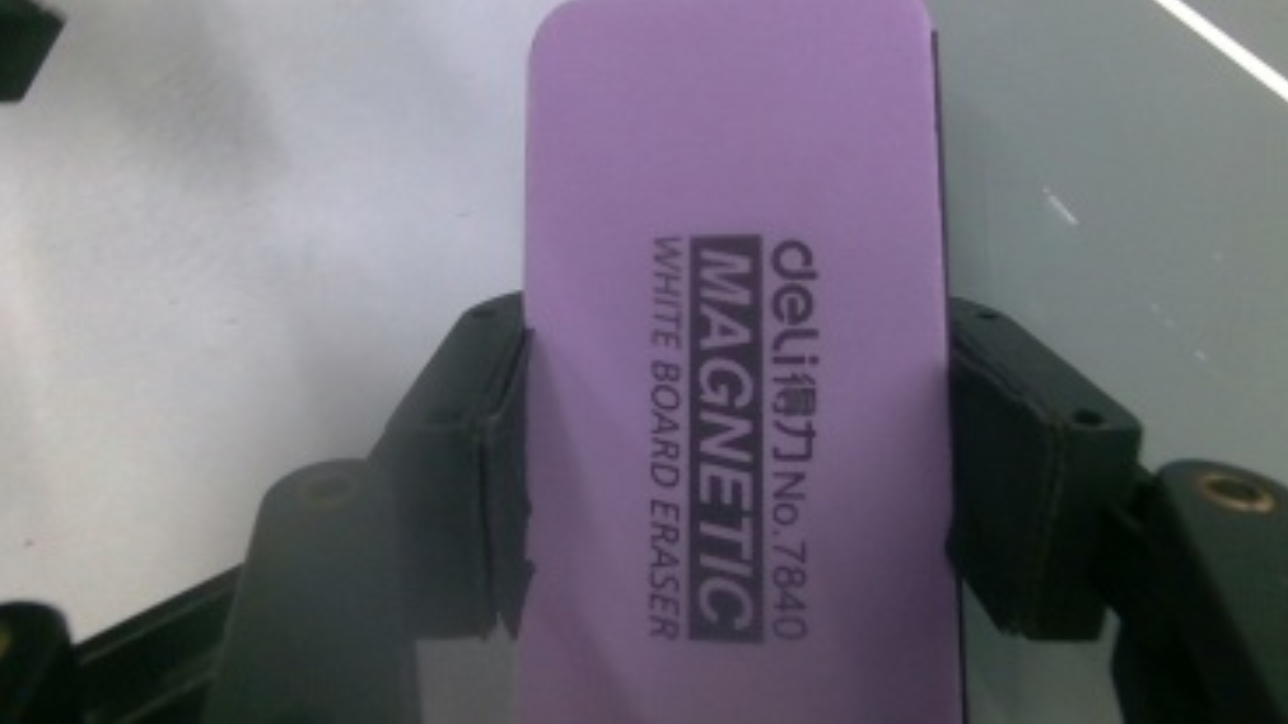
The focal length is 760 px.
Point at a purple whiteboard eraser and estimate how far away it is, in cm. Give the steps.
Location: (743, 592)
Edges: (533, 349), (946, 349)
Size in pixels = 946 - 533 = 413 px
Physical size ≈ 4.1 cm
Depth = focal length · physical size / size in pixels = 760 · 4.1 / 413 = 7.5 cm
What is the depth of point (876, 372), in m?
0.07
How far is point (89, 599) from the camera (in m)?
0.12
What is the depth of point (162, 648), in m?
0.06
